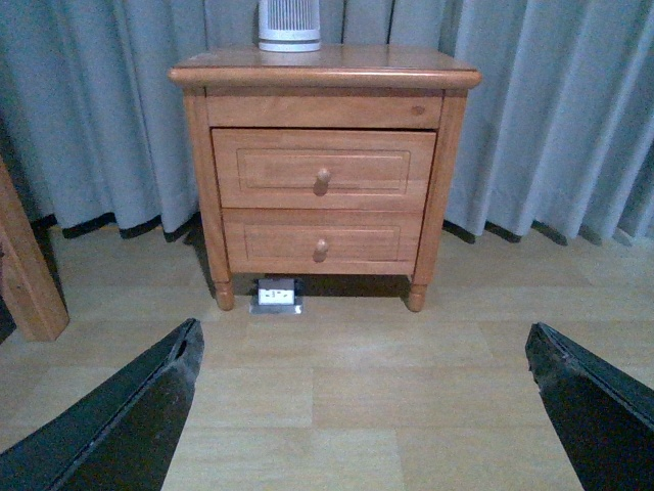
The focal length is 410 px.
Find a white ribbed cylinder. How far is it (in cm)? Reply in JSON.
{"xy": [290, 27], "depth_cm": 71.8}
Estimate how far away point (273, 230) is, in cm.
75.9
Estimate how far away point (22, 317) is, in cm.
75.5
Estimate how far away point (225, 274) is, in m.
0.797
